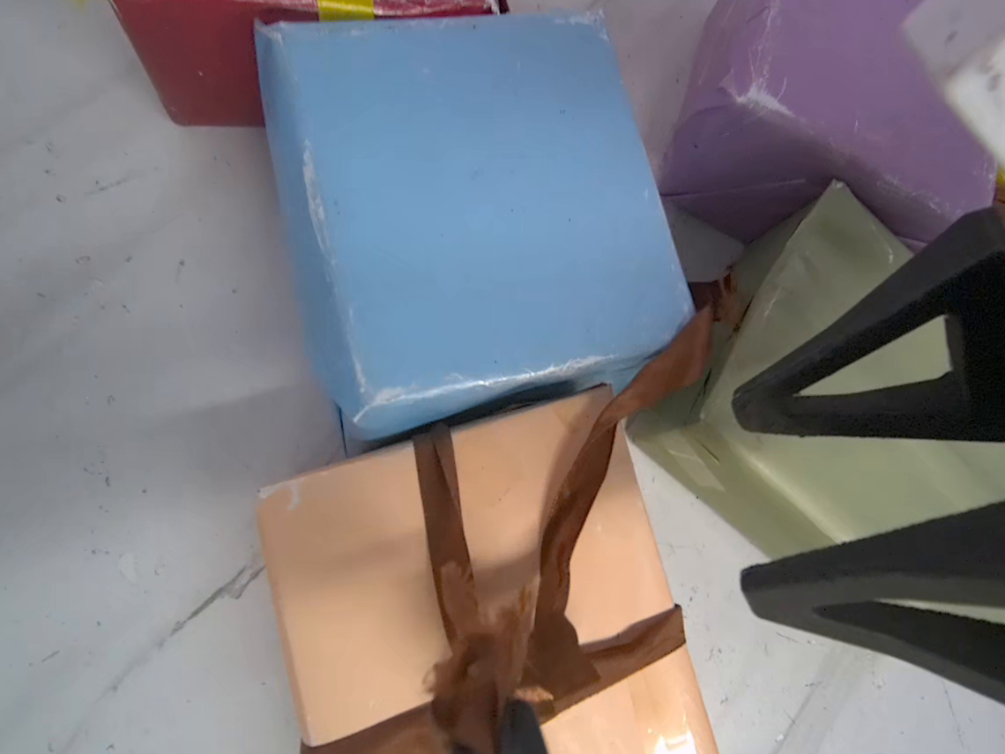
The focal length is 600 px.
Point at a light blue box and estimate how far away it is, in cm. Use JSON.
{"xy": [477, 227], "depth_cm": 20.3}
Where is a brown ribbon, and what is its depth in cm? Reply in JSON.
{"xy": [530, 639], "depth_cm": 19.4}
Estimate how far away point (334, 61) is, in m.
0.201
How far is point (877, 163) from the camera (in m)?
0.255
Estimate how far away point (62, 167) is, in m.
0.247
